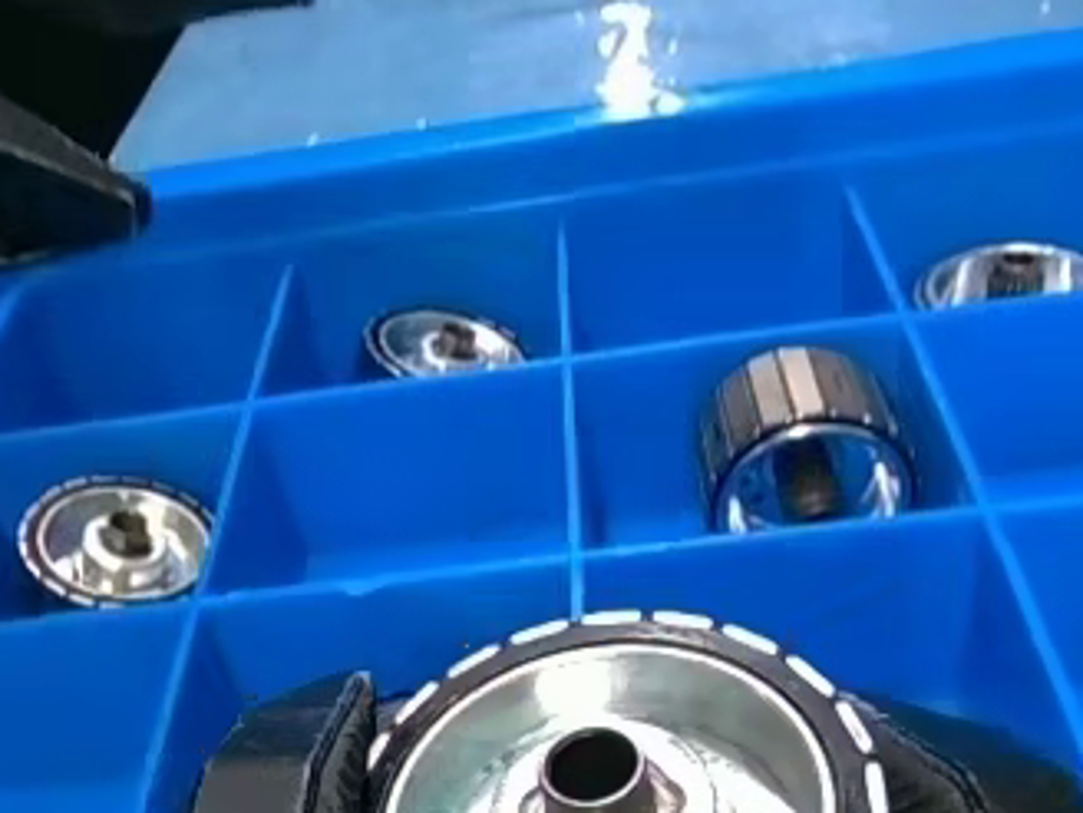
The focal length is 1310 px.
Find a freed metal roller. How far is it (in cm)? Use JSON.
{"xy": [803, 444], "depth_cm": 18.6}
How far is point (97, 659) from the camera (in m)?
0.178
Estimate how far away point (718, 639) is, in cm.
9.2
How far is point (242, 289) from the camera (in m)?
0.241
